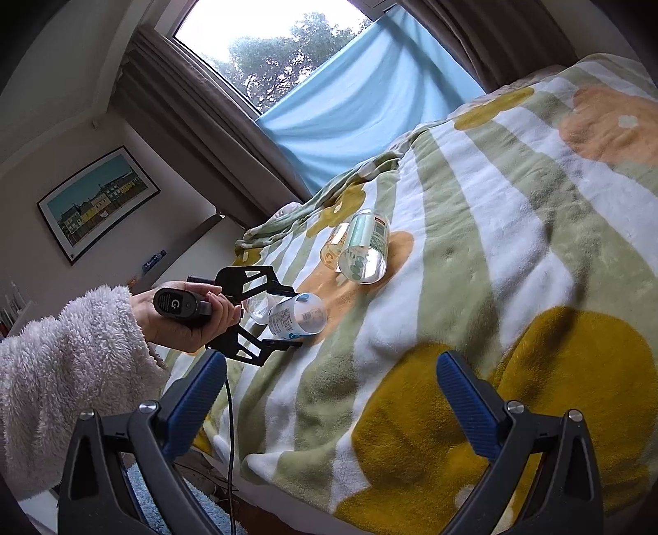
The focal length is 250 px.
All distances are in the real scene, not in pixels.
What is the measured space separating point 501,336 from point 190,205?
1731mm

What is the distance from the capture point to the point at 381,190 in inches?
24.56

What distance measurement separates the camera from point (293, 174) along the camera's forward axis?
129.2cm

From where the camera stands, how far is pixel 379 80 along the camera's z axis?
2.994ft

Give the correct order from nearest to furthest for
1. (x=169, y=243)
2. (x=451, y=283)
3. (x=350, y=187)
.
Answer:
1. (x=451, y=283)
2. (x=350, y=187)
3. (x=169, y=243)

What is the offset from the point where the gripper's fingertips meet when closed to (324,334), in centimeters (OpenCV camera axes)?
(-0.8, 3.5, 20.6)

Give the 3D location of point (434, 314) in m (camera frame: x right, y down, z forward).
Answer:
(0.089, 0.028, 0.203)

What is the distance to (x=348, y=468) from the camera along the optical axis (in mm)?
165

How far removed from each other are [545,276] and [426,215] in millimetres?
249

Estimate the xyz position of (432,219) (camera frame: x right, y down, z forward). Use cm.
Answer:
(15.2, -9.1, 34.6)

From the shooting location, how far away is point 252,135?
3.712 feet

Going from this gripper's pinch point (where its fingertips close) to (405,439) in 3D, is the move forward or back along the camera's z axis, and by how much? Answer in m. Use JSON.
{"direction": "forward", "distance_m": 0.022}

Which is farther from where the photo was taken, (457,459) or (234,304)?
(234,304)

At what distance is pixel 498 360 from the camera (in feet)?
0.460

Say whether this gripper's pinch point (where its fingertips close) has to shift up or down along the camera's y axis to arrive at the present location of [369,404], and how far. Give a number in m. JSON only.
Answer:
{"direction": "down", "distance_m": 0.070}

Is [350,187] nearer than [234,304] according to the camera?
No

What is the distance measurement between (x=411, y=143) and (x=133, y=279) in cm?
143.0

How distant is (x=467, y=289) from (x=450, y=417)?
0.105 metres

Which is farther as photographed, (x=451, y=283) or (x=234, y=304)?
(x=234, y=304)

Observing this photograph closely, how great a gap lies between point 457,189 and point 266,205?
3.774ft

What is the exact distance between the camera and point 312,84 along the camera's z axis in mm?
1012

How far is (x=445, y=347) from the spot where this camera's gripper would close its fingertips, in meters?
0.096

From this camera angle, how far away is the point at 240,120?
108.1 cm

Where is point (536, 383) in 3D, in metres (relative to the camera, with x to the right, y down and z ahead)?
(0.125, 0.062, 0.105)

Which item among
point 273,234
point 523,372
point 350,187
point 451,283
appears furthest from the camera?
point 273,234

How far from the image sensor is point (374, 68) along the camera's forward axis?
87.5 centimetres

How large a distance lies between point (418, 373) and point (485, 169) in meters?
0.344
